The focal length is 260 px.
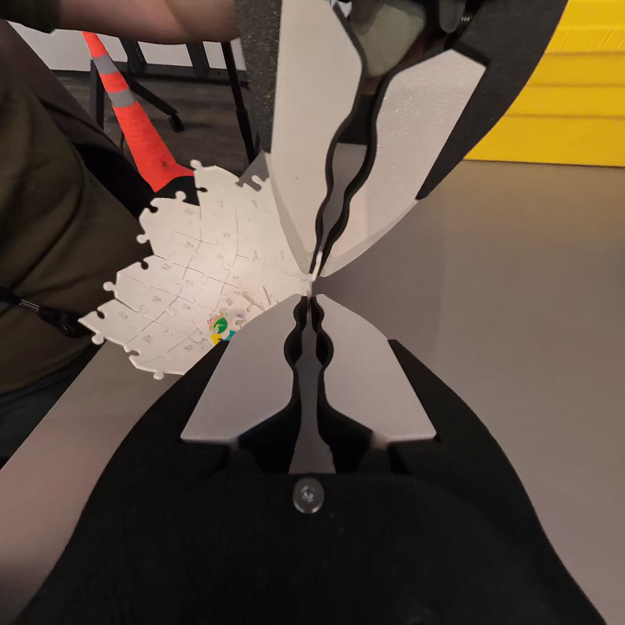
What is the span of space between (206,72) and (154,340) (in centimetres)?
178.1

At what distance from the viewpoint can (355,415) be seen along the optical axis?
0.069m

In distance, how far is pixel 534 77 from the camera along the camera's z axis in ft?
0.816

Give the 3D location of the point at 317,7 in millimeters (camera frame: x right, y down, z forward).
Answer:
(1, -86, 74)

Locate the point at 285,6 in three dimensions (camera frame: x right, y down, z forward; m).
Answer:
(-0.008, -0.087, 0.074)

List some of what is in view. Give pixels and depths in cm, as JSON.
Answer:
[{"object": "grey worktop", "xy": [507, 304], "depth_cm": 21.3}]

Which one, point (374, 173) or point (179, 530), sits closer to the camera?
point (179, 530)

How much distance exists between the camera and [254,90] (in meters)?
0.086

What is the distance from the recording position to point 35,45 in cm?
214.7

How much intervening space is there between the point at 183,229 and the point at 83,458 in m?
0.160

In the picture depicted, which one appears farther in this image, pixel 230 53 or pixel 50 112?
pixel 230 53

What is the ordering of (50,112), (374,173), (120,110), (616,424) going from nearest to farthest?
(374,173)
(616,424)
(50,112)
(120,110)

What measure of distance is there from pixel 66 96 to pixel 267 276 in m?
0.554

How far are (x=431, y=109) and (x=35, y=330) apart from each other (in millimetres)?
405

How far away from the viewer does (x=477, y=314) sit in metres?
0.209

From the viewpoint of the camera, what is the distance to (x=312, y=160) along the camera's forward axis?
0.097 m

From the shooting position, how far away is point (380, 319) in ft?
0.694

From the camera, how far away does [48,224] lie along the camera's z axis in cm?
26.9
